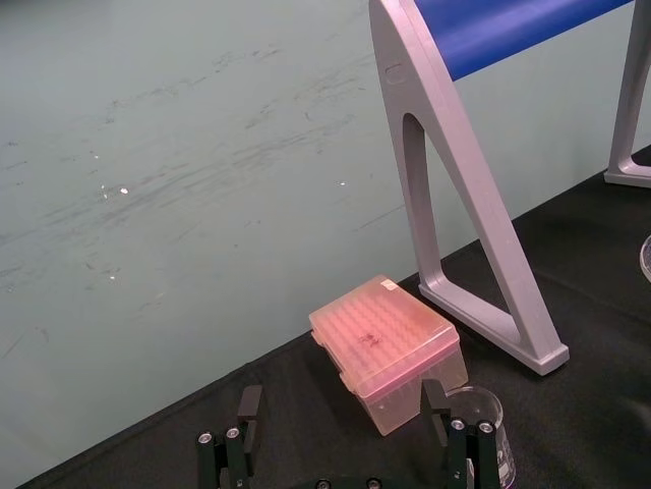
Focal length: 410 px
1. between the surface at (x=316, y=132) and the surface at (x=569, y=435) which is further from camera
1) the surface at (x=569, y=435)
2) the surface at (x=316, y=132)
2
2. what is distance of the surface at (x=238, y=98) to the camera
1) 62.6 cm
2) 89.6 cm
1
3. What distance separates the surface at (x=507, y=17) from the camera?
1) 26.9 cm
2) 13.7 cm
1
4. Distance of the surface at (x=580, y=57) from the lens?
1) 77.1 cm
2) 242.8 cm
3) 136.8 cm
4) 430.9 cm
1
